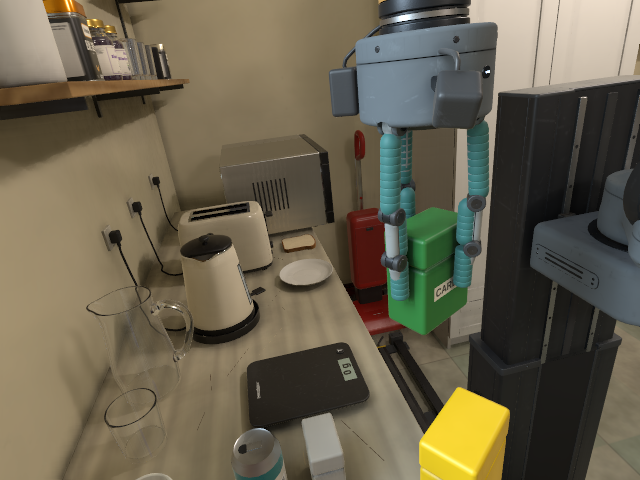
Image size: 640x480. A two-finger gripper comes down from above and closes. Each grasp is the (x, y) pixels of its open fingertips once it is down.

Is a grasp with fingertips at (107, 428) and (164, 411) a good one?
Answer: Yes

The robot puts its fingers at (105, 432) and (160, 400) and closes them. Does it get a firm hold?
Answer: Yes

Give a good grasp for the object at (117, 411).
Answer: [[107, 435], [163, 405]]

